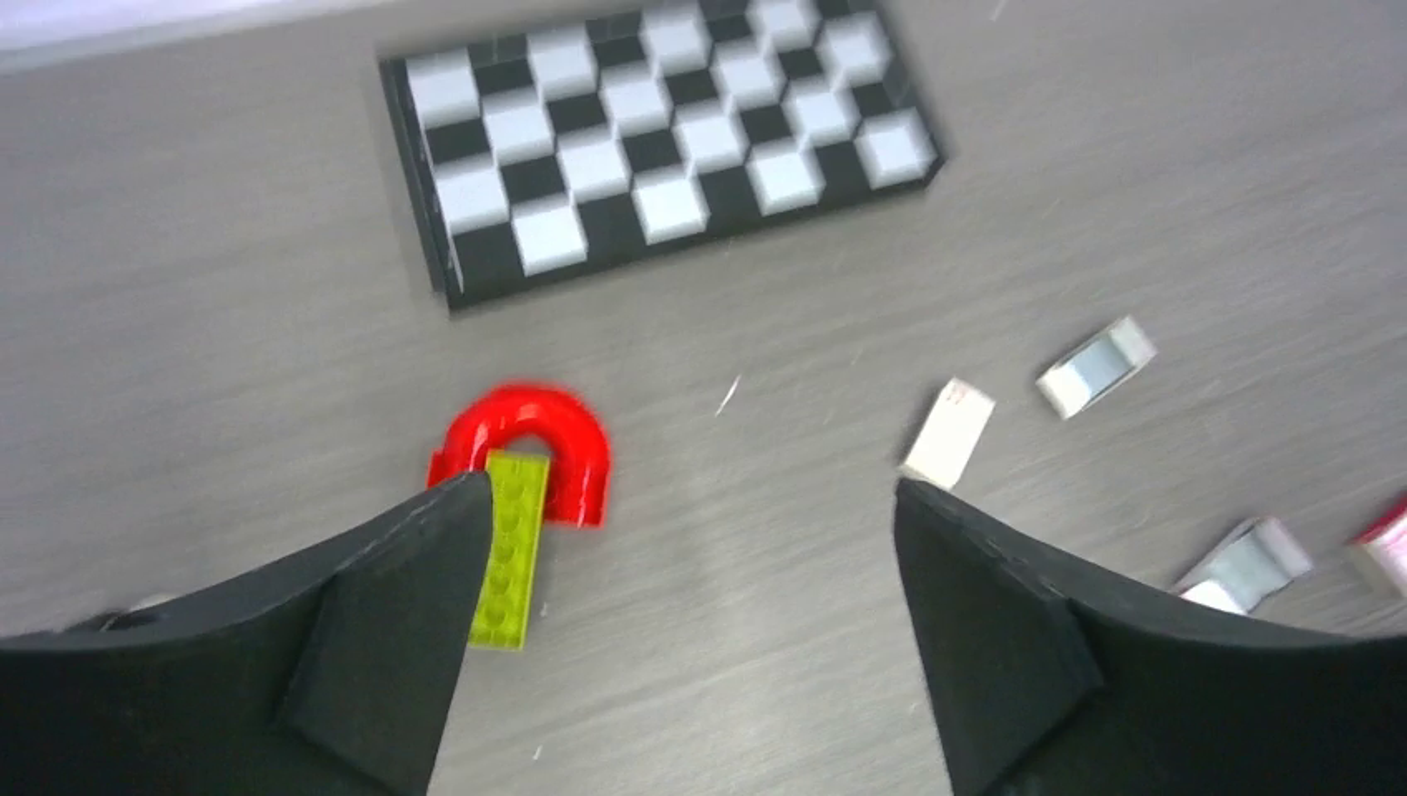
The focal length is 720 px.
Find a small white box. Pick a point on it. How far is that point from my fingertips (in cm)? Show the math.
Where the fingertips would meet: at (690, 488), depth ≈ 14.9 cm
Small white box: at (934, 463), depth ≈ 41.6 cm
Forward = object depth - fingertip depth = 41.6 - 14.9 = 26.7 cm
Right of the fingertips ≈ 13.7 cm
Down from the fingertips ≈ 1.7 cm
Distance = √(forward² + right² + down²) = √(26.7² + 13.7² + 1.7²) = 30.1 cm
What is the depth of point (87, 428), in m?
0.395
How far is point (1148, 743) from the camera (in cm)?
6.5
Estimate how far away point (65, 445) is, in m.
0.392
